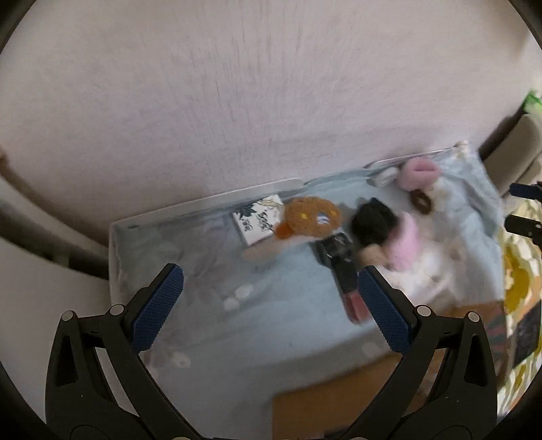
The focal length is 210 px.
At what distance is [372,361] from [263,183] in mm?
276

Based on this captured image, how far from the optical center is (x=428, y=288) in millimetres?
230

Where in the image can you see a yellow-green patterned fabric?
(517, 287)

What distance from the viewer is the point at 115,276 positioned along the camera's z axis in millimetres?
213

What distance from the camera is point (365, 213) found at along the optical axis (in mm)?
239

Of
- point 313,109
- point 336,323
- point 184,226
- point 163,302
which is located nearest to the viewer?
point 163,302

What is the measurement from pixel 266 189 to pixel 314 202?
7.0 cm

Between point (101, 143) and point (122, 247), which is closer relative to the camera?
point (101, 143)

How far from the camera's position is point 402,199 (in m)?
0.293

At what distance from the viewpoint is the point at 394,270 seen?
245 mm

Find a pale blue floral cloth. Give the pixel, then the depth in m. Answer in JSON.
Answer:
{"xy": [271, 321], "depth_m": 0.224}

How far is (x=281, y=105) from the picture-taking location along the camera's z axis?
168 millimetres

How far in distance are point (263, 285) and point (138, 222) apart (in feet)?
0.649

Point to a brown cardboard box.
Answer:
[339,398]

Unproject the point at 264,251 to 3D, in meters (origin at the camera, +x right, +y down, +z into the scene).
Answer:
(-0.010, 0.045, 0.260)

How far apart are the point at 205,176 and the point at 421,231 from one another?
325 millimetres

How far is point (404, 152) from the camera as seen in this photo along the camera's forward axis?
0.280 m

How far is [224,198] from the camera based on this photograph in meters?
0.271

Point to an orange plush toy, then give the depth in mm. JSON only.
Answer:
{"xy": [309, 214], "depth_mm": 230}

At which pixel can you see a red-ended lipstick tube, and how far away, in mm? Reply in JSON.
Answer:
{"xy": [345, 278], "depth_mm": 228}

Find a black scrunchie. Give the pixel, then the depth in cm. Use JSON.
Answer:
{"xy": [370, 220], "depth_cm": 23.6}

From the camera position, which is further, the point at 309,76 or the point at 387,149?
the point at 387,149

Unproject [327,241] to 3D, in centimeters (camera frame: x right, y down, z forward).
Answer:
(6.5, 3.0, 23.8)
